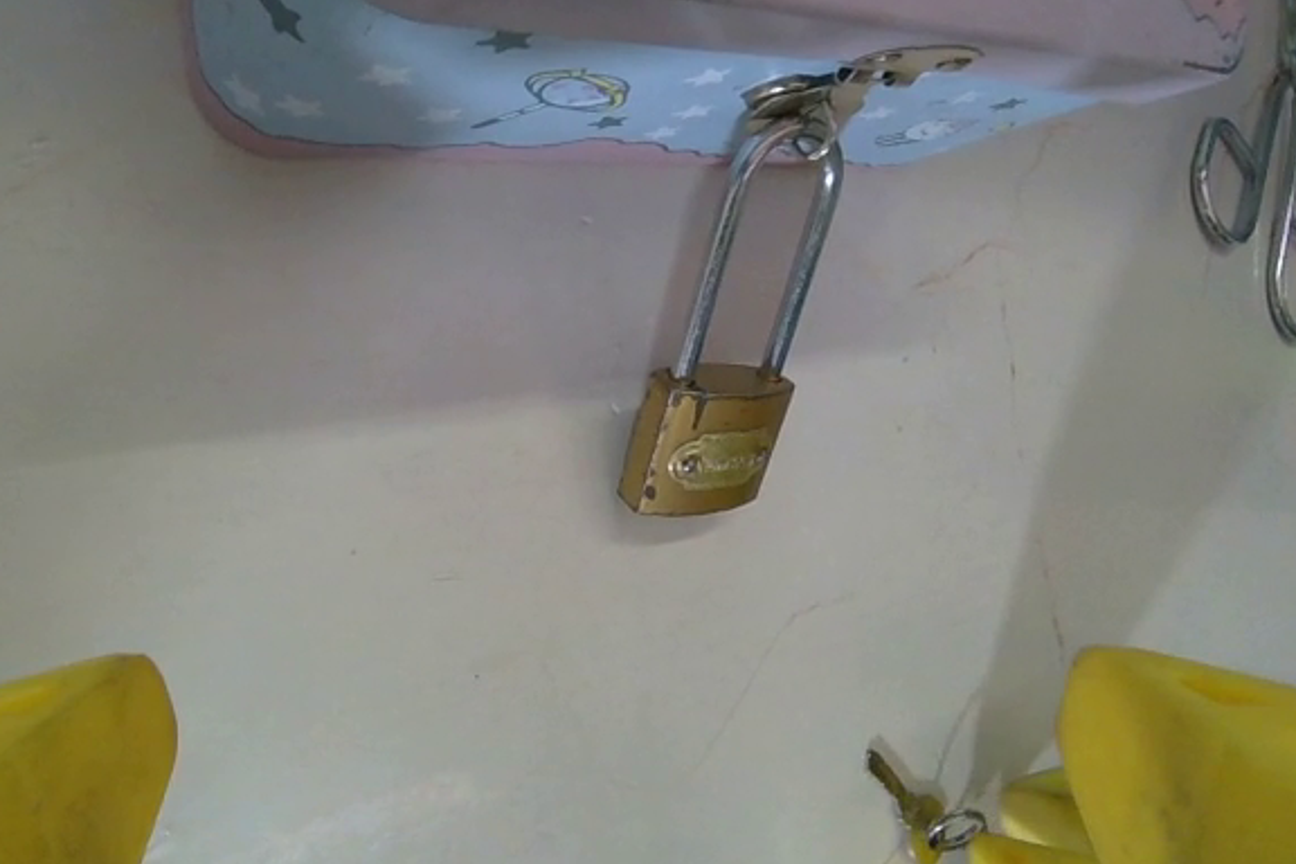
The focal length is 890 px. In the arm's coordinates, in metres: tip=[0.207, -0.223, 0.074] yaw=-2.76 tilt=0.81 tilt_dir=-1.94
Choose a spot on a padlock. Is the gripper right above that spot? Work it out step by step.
Padlock: at (707, 462)
Going straight down, the gripper lands at: (393, 618)
Error right in the picture ≈ 0.052 m
Error up in the picture ≈ 0.024 m
Picture right, in the arm's axes = (cos(yaw), sin(yaw)) = (cos(-2.76), sin(-2.76)) = (-0.928, -0.372)
Picture up, in the arm's axes = (-sin(yaw), cos(yaw)) = (0.372, -0.928)
Move = error right * picture right + error up * picture up = 0.052 * (-0.928, -0.372) + 0.024 * (0.372, -0.928) = (-0.039, -0.042) m
Target = tip + move = (0.207, -0.223) + (-0.039, -0.042) = (0.168, -0.265) m
Length of the move = sqrt((-0.039)^2 + (-0.042)^2) = 0.057 m
Lined up (within 0.02 m)? 0.057 >= 0.02, so no
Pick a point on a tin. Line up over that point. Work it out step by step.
Tin: at (554, 79)
Going straight down, the gripper lands at: (393, 618)
Error right in the picture ≈ 0.005 m
Error up in the picture ≈ 0.076 m
Picture right, in the arm's axes = (cos(yaw), sin(yaw)) = (cos(-2.76), sin(-2.76)) = (-0.928, -0.372)
Picture up, in the arm's axes = (-sin(yaw), cos(yaw)) = (0.372, -0.928)
Move = error right * picture right + error up * picture up = 0.005 * (-0.928, -0.372) + 0.076 * (0.372, -0.928) = (0.024, -0.072) m
Target = tip + move = (0.207, -0.223) + (0.024, -0.072) = (0.231, -0.295) m
Length of the move = sqrt(0.024^2 + (-0.072)^2) = 0.076 m
Lined up to begin with (within 0.02 m)? 0.076 >= 0.02, so no
